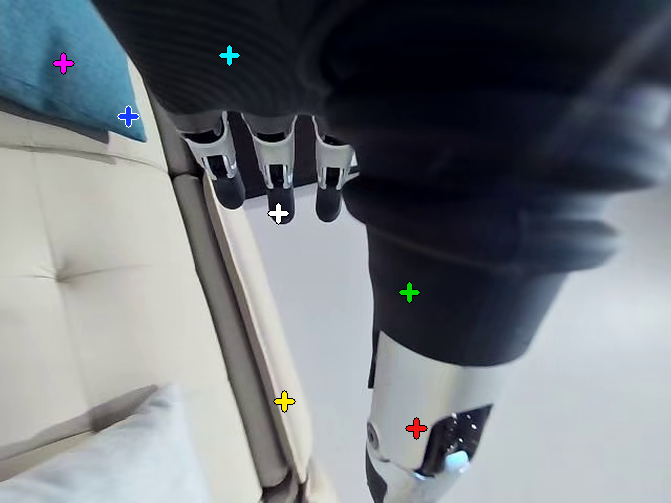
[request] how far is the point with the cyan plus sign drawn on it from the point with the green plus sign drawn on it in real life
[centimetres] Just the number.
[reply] 6
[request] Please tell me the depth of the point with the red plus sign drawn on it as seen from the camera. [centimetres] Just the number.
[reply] 9
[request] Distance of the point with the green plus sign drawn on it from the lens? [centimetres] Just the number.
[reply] 7
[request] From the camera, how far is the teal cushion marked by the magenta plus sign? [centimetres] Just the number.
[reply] 45
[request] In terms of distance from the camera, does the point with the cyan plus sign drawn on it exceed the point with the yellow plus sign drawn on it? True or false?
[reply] False.
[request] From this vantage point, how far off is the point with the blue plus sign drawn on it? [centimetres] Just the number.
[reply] 55
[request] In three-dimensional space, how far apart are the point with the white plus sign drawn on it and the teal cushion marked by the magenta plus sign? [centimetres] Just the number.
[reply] 50
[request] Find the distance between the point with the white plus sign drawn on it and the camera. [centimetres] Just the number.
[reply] 19
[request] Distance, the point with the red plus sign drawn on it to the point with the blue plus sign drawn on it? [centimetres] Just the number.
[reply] 67
